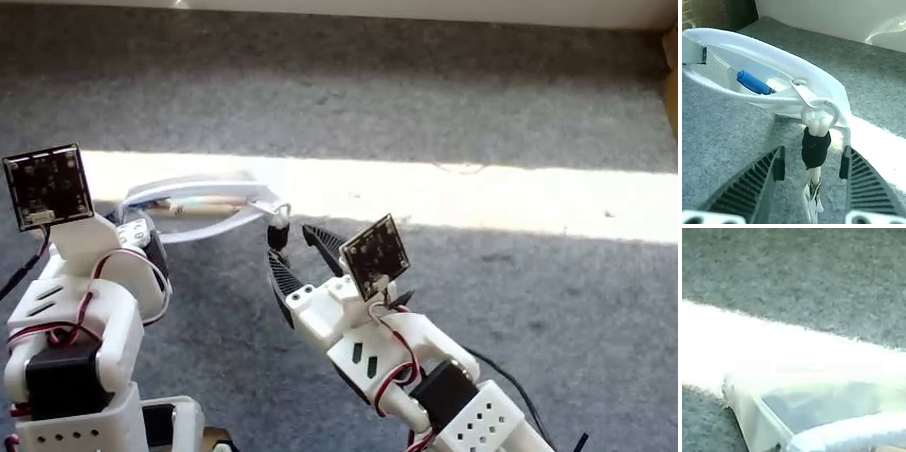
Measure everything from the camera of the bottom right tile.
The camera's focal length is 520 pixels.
> How far away does the point at (813, 363) sit from the point where this was shot in cm? Roughly is fine. Reply in plain English.
The depth is 33 cm.
> How far away does the point at (760, 233) sit from the point where this was shot in cm? Roughly is fine. Reply in plain English.
Around 40 cm.
> How much is the distance from the point at (828, 270) to the point at (723, 241) in cm? Roughly is fine. Reply in plain English.
Roughly 8 cm.
> does the point at (882, 240) exceed 20 cm in distance from the camera
Yes.
> hey which is further back, the point at (835, 353) or the point at (880, 229)
Reply in plain English.
Farther: the point at (880, 229)
